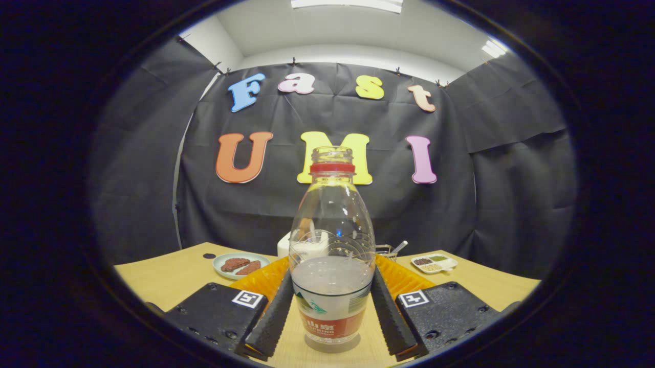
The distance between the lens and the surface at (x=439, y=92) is 88.9 centimetres.
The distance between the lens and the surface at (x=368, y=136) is 79.0 centimetres.
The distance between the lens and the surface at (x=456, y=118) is 85.0 centimetres.
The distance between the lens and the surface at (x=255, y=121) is 77.0 centimetres.
